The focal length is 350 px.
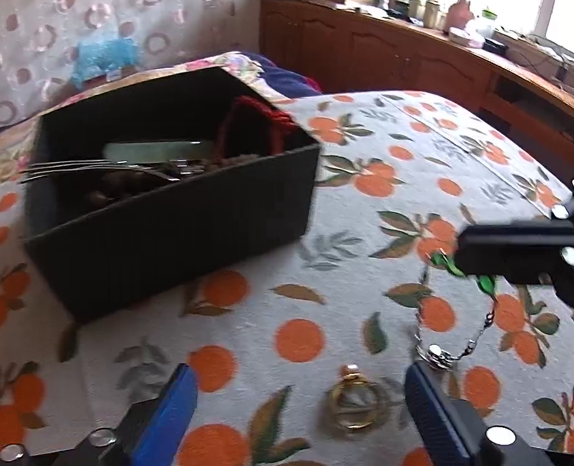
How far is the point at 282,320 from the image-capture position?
0.149m

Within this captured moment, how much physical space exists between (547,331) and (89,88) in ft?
6.301

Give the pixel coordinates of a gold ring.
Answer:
[352, 404]

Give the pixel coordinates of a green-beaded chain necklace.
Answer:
(465,301)

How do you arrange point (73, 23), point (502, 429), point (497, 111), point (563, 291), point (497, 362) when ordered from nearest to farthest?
point (502, 429) < point (563, 291) < point (497, 362) < point (497, 111) < point (73, 23)

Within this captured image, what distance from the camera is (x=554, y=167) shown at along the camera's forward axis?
0.936 meters

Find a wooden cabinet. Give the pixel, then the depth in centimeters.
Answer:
(415, 59), 124.6 centimeters

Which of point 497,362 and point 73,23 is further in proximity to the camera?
point 73,23

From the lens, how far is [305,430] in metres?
0.114

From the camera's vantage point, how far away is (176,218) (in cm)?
12.9

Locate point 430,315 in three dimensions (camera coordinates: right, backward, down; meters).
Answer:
(0.070, -0.156, 0.039)

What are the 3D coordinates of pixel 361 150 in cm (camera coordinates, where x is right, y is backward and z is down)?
(5.7, -25.9, -6.5)

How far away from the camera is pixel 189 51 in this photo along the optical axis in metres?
1.805

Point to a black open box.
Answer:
(168, 210)

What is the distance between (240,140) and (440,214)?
13.7 cm

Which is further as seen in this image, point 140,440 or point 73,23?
point 73,23

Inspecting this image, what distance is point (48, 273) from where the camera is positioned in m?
0.108

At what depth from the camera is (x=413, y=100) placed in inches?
14.15

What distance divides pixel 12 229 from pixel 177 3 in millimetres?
1976

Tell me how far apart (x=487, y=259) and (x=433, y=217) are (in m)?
0.092

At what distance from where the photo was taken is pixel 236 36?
1916 mm
